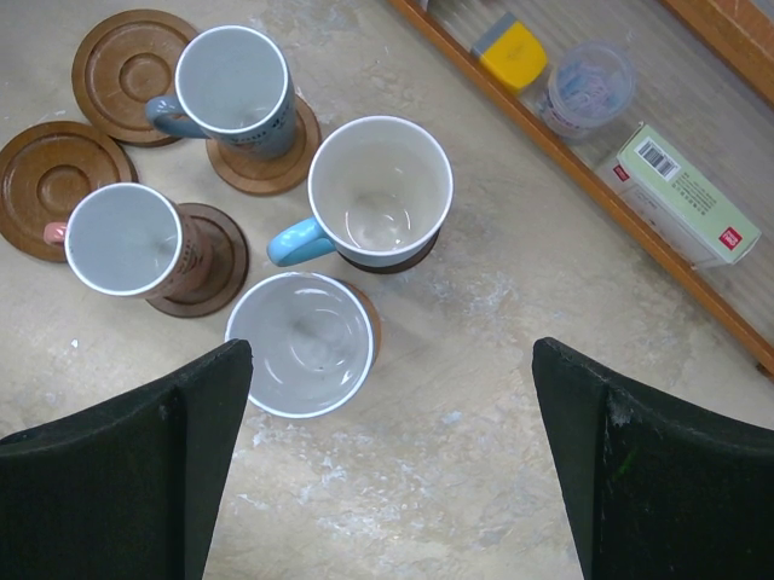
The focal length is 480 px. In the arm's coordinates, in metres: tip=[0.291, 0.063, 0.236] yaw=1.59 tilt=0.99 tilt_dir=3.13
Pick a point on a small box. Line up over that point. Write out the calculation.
Small box: pixel (668, 192)
Going straight down, the gripper lands at: (383, 345)
Offset right in the picture ≈ 0.201 m
Offset up in the picture ≈ 0.105 m
Picture right, in the arm's axes = (cos(yaw), sin(yaw)) = (cos(1.59), sin(1.59)) = (-0.019, 1.000)
Picture up, in the arm's axes = (-sin(yaw), cos(yaw)) = (-1.000, -0.019)
Move = offset right * picture right + offset up * picture up = 0.201 * (-0.019, 1.000) + 0.105 * (-1.000, -0.019) = (-0.109, 0.199) m
Goal = tip + move = (0.291, 0.063) + (-0.109, 0.199) = (0.182, 0.262) m
Length of the move = sqrt((-0.109)^2 + 0.199^2) = 0.227 m
Lined up already (within 0.02 m)? 0.227 >= 0.02, so no
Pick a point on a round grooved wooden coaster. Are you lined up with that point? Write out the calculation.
Round grooved wooden coaster: pixel (55, 162)
Going straight down, the gripper lands at: (383, 345)
Offset right in the picture ≈ -0.254 m
Offset up in the picture ≈ 0.143 m
Picture right, in the arm's axes = (cos(yaw), sin(yaw)) = (cos(1.59), sin(1.59)) = (-0.019, 1.000)
Picture up, in the arm's axes = (-sin(yaw), cos(yaw)) = (-1.000, -0.019)
Move = offset right * picture right + offset up * picture up = -0.254 * (-0.019, 1.000) + 0.143 * (-1.000, -0.019) = (-0.138, -0.257) m
Goal = tip + move = (0.291, 0.063) + (-0.138, -0.257) = (0.153, -0.194) m
Length of the move = sqrt((-0.138)^2 + (-0.257)^2) = 0.292 m
Lined up (within 0.02 m)? 0.292 >= 0.02, so no
